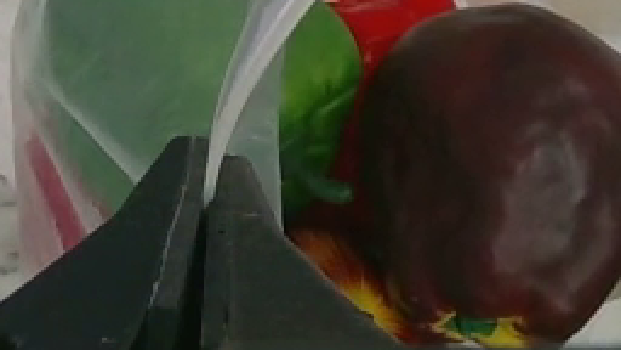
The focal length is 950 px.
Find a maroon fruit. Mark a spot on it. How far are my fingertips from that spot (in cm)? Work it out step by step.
Where the fingertips would meet: pixel (203, 178), depth ≈ 14.9 cm
Maroon fruit: pixel (510, 164), depth ≈ 21.3 cm
Forward = object depth - fingertip depth = 21.3 - 14.9 = 6.4 cm
Right of the fingertips ≈ 6.6 cm
Down from the fingertips ≈ 0.5 cm
Distance = √(forward² + right² + down²) = √(6.4² + 6.6² + 0.5²) = 9.2 cm
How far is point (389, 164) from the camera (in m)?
0.232
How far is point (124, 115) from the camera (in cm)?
21.7
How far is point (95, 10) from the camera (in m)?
0.232
